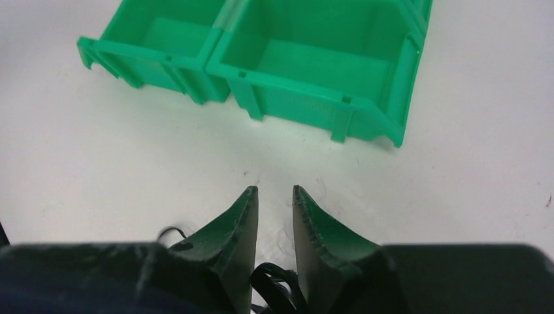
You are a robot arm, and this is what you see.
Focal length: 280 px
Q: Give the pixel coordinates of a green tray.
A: (307,98)
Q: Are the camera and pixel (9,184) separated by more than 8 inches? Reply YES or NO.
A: YES
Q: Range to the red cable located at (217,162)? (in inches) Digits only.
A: Not in frame
